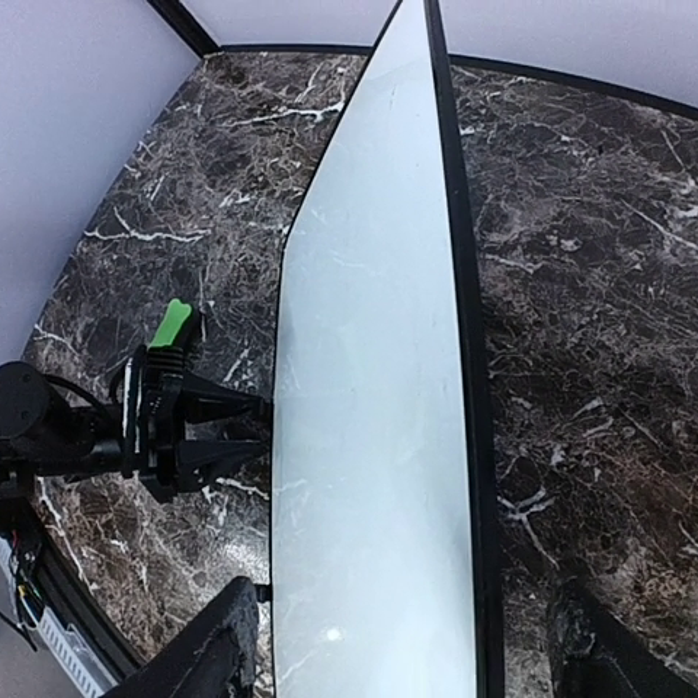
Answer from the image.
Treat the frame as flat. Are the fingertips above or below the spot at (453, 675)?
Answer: The fingertips appear above the spot at (453, 675) in the frame.
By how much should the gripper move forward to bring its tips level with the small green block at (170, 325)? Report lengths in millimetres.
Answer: 369 millimetres from the fingertips.
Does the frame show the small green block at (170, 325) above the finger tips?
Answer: Yes.
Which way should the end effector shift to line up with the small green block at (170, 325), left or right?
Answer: I'm going with left.
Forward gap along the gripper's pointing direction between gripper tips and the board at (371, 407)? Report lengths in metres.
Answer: 0.098 metres or so.
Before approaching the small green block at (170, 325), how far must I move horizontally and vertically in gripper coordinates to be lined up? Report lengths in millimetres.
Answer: Move 235 millimetres left and 91 millimetres down.
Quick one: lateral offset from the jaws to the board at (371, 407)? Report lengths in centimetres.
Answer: Should be 1.2 centimetres left.
